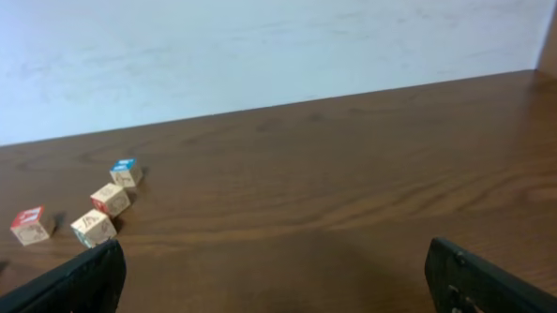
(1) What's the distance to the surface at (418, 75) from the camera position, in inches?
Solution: 24.1 inches.
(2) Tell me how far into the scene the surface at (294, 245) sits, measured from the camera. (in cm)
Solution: Close to 31.3 centimeters.
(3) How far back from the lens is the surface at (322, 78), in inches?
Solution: 23.4 inches, roughly.
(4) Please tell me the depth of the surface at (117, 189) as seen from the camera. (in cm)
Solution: It's about 37.9 centimeters away.
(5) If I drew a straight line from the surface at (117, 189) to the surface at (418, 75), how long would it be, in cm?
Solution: ~57.4 centimeters
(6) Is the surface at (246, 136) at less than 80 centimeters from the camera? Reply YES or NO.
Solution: YES
